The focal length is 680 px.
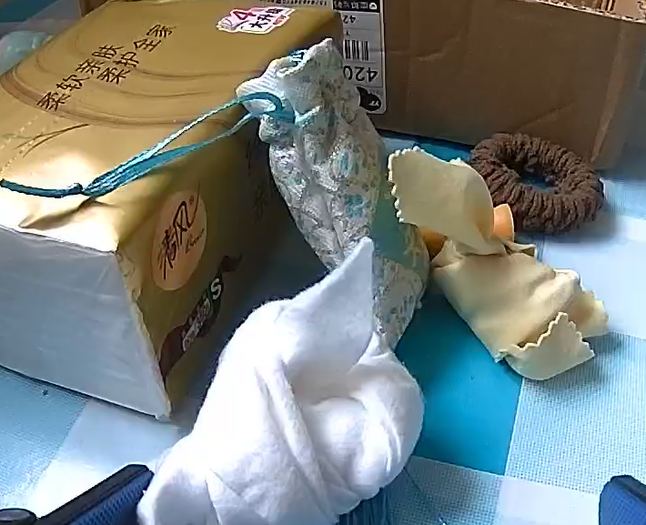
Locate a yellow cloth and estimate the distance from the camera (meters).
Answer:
(497, 262), 0.172 meters

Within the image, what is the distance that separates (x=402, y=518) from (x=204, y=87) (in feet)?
0.394

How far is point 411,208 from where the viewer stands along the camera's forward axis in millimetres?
160

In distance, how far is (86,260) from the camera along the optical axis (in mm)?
136

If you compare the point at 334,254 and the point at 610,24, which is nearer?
the point at 334,254

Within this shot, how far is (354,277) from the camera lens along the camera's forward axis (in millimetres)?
128

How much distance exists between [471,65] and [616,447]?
0.139 meters

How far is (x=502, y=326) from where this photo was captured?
172 millimetres

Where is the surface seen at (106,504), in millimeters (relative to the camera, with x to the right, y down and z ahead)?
(-38, 41, 109)

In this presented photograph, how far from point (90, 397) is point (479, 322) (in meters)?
0.108

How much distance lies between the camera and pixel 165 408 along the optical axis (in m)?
0.164

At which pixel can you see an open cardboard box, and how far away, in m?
(406,7), 0.221 m

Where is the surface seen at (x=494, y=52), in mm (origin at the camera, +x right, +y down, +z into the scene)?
(58, -74, 222)

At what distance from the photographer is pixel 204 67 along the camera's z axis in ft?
0.605

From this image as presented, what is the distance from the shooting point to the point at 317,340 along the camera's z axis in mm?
126

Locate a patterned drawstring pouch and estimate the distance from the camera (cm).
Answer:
(333, 171), 16.1 cm

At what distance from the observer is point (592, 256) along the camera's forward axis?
0.211 meters

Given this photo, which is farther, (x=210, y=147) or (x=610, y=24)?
(x=610, y=24)

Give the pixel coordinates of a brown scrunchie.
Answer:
(538, 185)

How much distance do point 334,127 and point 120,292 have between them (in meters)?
0.063
